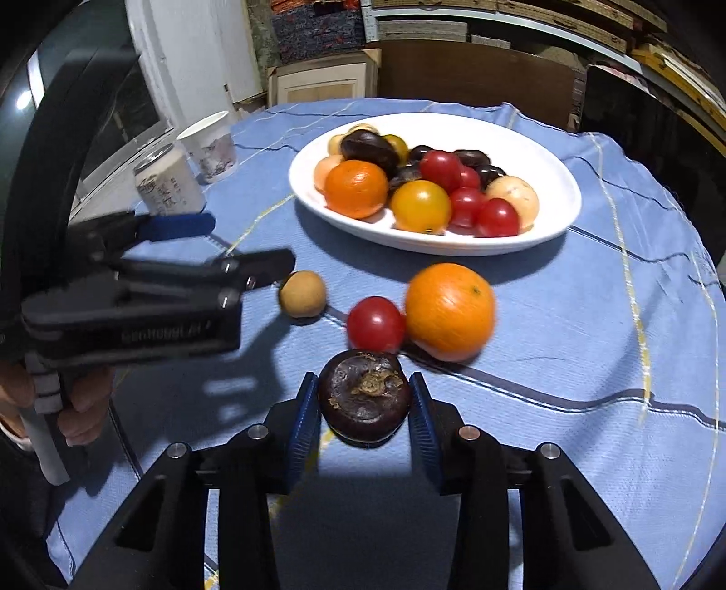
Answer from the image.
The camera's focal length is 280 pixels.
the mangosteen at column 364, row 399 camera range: 0.107 m.
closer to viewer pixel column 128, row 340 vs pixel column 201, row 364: Pixel column 128, row 340.
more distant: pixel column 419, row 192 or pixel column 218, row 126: Pixel column 218, row 126.
